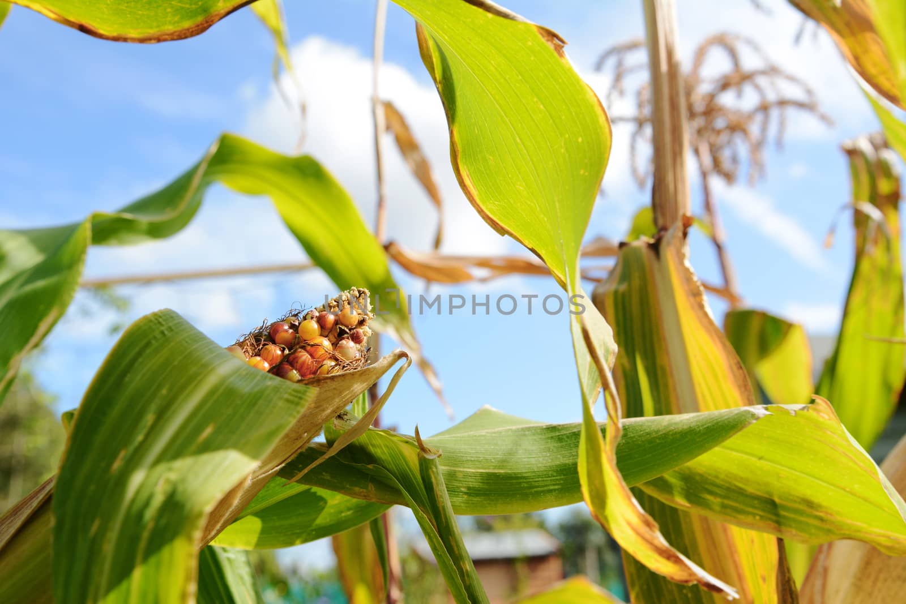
The distance between the lens and the corn cob near (312, 339) is 19 in.
In this image, the depth of the sunlit leaf near (471, 471) is roughly 19 in.
distance from the sunlit leaf near (471, 471) to the corn cob near (312, 339) is roughly 5 in
